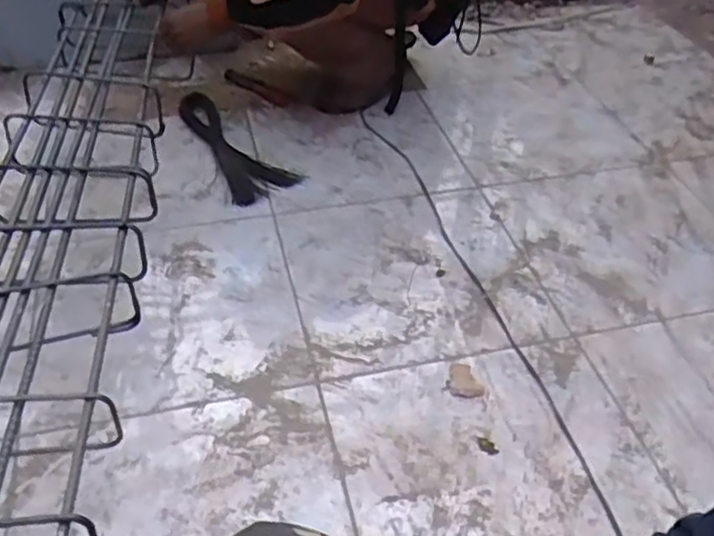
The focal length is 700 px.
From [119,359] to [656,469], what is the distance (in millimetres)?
744

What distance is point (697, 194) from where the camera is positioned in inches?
54.07

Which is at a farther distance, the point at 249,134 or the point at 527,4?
the point at 527,4

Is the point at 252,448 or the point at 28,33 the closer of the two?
the point at 252,448

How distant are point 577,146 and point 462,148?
236 mm

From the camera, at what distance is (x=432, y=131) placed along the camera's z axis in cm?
152.4

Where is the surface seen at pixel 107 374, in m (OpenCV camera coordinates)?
(-0.348, 0.148, 0.980)

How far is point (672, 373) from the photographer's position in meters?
1.034

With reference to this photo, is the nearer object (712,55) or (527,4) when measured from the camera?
(712,55)

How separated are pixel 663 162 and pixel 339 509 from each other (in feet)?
3.340

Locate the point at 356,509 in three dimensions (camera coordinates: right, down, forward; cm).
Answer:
(-0.1, 29.7, 86.6)

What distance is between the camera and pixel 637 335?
1.091 meters

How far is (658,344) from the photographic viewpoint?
1.076m

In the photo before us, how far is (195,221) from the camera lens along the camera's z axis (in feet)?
4.187

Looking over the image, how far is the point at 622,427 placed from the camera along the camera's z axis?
0.960 meters

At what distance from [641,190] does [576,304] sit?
1.209 ft

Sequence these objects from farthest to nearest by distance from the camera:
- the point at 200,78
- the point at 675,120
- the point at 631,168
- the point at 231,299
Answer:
the point at 200,78
the point at 675,120
the point at 631,168
the point at 231,299

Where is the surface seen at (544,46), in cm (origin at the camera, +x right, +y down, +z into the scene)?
(48.5, -57.3, 181.9)

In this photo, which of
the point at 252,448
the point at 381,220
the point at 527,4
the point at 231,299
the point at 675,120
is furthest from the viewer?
the point at 527,4

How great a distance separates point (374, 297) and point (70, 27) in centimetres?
89.1

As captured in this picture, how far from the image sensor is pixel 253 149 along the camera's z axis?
4.784 ft

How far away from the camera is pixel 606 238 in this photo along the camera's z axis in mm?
1262

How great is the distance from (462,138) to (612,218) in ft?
1.230
